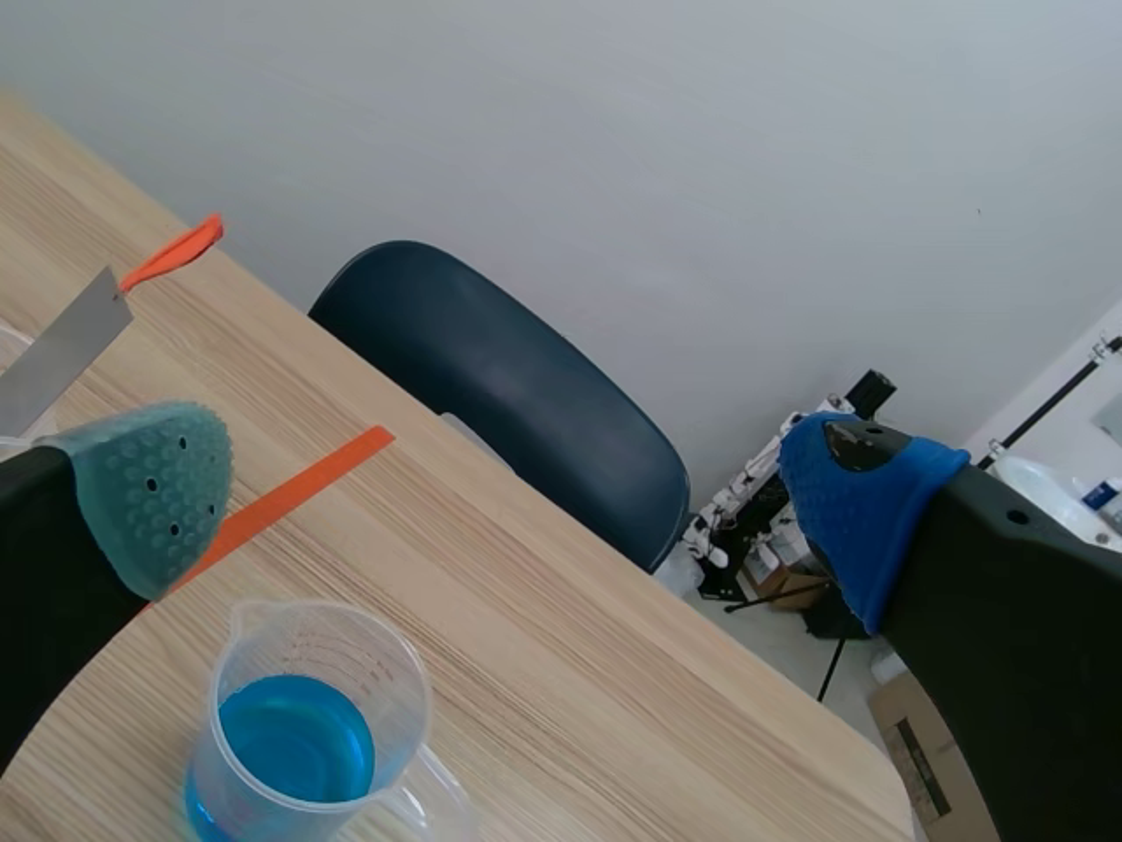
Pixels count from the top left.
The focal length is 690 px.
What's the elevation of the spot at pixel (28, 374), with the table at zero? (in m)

0.093 m

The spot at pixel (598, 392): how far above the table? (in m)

0.061 m

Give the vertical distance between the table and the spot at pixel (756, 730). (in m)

0.000 m

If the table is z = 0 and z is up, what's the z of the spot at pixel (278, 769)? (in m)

0.016 m

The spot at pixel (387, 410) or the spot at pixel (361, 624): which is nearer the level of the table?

The spot at pixel (387, 410)

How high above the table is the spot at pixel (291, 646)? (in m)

0.063 m

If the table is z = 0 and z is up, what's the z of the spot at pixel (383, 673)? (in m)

0.067 m

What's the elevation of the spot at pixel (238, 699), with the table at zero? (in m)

0.031 m

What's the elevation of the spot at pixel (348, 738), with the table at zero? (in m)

0.029 m

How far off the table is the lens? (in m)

0.355 m

